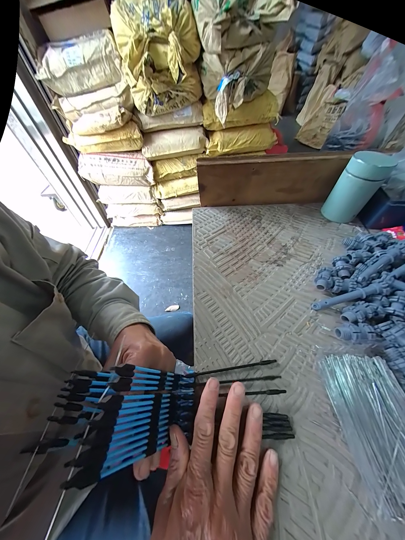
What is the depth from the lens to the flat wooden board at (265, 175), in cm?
37.7
